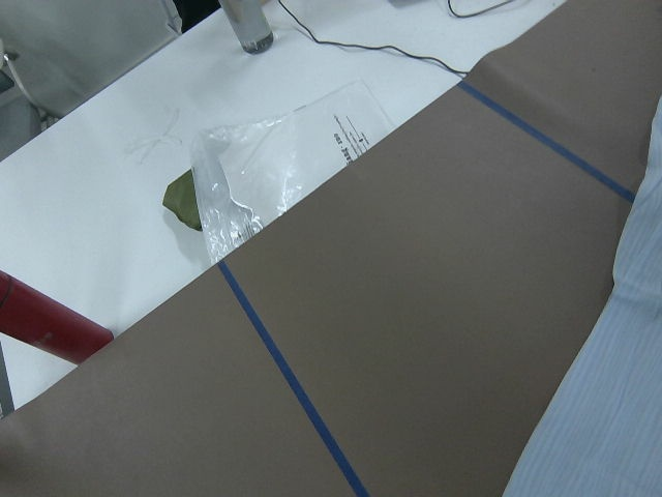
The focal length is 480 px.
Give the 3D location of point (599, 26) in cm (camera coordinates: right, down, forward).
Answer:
(35.6, -29.9, 63.6)

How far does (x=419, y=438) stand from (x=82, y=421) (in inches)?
15.19

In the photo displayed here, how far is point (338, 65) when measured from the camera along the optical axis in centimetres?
90.2

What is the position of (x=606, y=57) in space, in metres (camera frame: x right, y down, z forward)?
(0.349, -0.246, 0.608)

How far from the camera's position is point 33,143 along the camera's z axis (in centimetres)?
105.2

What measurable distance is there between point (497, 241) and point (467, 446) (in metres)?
0.216

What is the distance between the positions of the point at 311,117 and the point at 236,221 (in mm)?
252

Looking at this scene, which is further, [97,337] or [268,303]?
[97,337]

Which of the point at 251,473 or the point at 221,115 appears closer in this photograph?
the point at 251,473

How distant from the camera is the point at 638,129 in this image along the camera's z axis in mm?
545

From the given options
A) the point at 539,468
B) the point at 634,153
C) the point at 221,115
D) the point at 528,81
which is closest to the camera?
the point at 539,468

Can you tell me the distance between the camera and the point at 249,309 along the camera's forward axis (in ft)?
1.871

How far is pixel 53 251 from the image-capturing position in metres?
0.866

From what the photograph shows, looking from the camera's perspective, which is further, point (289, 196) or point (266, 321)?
point (289, 196)

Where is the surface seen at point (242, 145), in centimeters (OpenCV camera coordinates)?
(-15.2, -18.0, 82.0)

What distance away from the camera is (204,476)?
0.487 metres

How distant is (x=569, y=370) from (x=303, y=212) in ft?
1.144

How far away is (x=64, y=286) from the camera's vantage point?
32.11 inches

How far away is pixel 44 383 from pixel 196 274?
27.2 centimetres

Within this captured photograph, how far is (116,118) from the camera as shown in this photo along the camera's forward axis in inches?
39.88

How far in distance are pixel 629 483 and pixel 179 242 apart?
0.671 metres

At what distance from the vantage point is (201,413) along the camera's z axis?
521mm

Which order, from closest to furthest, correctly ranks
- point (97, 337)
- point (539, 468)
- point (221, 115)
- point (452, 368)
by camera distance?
1. point (539, 468)
2. point (452, 368)
3. point (97, 337)
4. point (221, 115)
